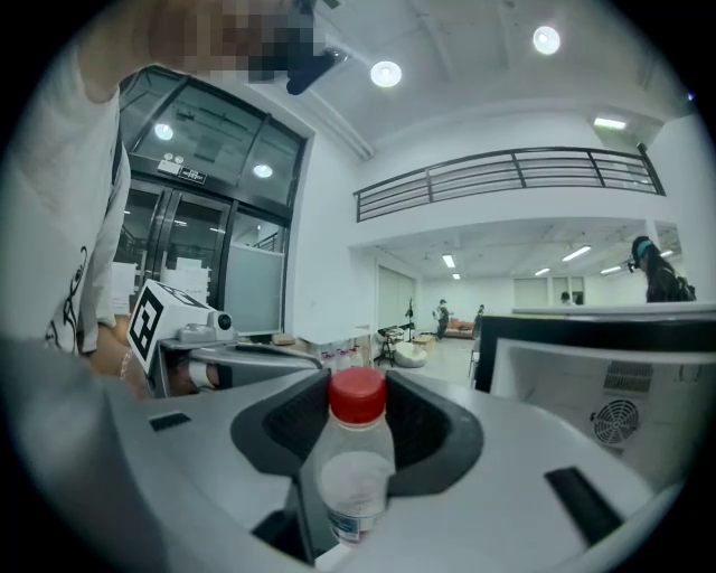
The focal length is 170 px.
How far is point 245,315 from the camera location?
204.0cm

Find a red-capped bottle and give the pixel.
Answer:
(356,448)

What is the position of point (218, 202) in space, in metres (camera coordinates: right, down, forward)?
(-1.867, -1.107, 1.650)

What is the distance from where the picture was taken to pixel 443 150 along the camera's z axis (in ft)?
8.134

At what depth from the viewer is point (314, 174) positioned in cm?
264.1

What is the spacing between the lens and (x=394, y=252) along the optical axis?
4.562m

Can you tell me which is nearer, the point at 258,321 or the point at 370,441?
the point at 370,441

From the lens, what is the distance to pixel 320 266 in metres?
2.781

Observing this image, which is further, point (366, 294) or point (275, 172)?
point (366, 294)

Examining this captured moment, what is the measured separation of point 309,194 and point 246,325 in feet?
7.517

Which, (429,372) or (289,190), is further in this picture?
(429,372)

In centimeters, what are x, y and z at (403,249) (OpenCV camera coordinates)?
(107.7, -98.3, 422.6)

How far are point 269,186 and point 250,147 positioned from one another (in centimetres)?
74.5

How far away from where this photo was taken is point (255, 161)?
6.619 feet

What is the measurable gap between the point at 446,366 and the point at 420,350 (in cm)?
80.5

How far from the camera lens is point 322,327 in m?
2.810

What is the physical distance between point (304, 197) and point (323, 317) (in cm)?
205.3

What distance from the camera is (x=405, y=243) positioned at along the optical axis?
379.1 cm
